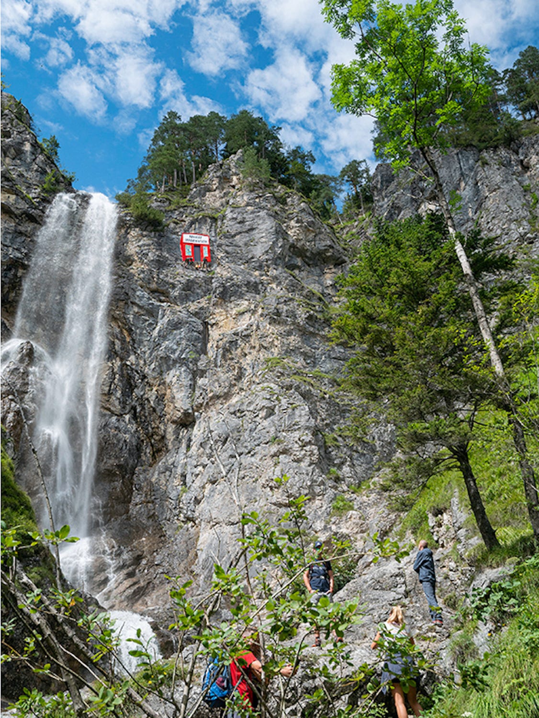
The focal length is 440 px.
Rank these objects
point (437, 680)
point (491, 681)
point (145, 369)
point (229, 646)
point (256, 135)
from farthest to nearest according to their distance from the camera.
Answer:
point (256, 135) → point (145, 369) → point (437, 680) → point (491, 681) → point (229, 646)

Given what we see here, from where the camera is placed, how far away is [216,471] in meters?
18.2

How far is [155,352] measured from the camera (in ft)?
76.2

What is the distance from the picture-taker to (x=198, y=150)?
130 feet

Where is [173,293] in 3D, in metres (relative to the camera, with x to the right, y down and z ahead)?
(-5.49, -3.73, 24.95)

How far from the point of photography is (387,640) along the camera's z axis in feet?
8.57

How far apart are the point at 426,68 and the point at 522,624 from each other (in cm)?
1014

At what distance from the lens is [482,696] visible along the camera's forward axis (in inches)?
154

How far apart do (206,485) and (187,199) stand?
21115 millimetres

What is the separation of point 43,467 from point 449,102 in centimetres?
2024

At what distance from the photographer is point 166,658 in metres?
11.5

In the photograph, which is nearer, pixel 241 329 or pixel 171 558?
pixel 171 558

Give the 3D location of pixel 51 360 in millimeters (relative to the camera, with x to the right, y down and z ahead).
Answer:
(-11547, 64, 23172)

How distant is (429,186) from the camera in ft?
102

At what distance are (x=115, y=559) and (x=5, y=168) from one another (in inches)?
944

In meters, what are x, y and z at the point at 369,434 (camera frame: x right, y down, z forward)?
(4.28, 3.25, 18.70)

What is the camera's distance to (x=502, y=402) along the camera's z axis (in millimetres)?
7359

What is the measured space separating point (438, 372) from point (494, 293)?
12.1 feet

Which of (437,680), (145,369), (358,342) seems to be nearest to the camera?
(437,680)

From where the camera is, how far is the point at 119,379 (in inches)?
918

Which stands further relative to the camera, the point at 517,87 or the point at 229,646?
the point at 517,87

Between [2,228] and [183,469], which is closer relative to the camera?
[183,469]

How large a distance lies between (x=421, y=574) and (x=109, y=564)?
1376cm
